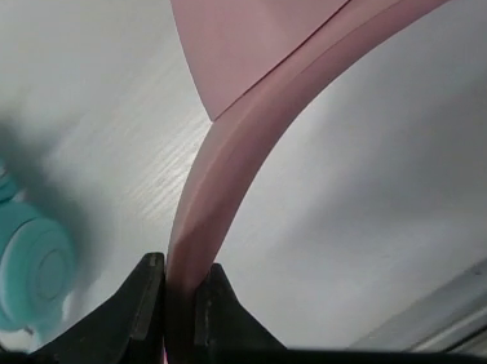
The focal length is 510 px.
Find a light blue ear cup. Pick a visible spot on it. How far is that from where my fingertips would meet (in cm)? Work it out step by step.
Where the fingertips would meet: pixel (183, 269), depth ~ 14.9 cm
Light blue ear cup: pixel (10, 262), depth ~ 29.5 cm
Ahead = object depth - fingertip depth = 29.5 - 14.9 = 14.6 cm
Right of the fingertips ~ -10.7 cm
Down from the fingertips ~ 1.3 cm
Total distance = sqrt(ahead**2 + right**2 + down**2) = sqrt(14.6**2 + (-10.7)**2 + 1.3**2) = 18.1 cm
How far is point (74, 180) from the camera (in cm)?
34.1
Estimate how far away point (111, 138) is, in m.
0.32
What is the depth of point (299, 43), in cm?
9.9
